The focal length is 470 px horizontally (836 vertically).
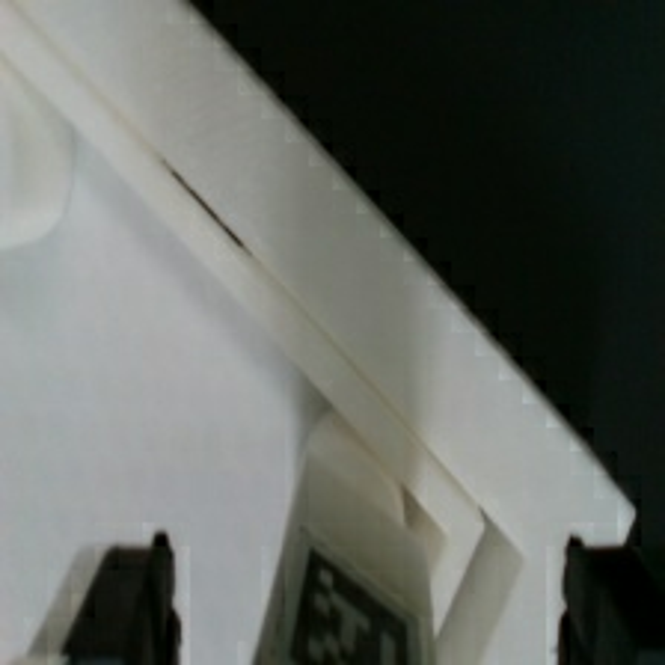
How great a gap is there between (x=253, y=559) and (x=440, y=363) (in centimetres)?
7.2

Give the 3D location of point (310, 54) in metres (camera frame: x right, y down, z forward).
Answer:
(-0.008, -0.043, 0.132)

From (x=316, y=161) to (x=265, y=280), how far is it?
0.065 ft

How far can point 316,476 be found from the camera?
0.111 metres

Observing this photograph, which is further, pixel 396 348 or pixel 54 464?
pixel 54 464

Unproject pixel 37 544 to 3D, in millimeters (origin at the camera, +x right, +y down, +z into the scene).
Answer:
(-97, 39, 151)

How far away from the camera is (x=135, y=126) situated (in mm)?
110

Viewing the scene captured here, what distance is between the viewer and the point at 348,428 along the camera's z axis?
131 millimetres

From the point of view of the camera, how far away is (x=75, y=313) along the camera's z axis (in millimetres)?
141

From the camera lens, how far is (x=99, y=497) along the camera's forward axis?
0.148 metres

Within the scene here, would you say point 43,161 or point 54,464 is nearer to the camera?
point 43,161

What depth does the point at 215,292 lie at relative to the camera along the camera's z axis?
13.9 cm

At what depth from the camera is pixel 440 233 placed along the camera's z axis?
135 millimetres

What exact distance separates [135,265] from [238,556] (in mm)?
59

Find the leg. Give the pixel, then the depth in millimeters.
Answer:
[417,550], 110 millimeters

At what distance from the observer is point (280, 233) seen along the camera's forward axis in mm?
111

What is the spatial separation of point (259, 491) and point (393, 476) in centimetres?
4.7

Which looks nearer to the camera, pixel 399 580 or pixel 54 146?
pixel 399 580
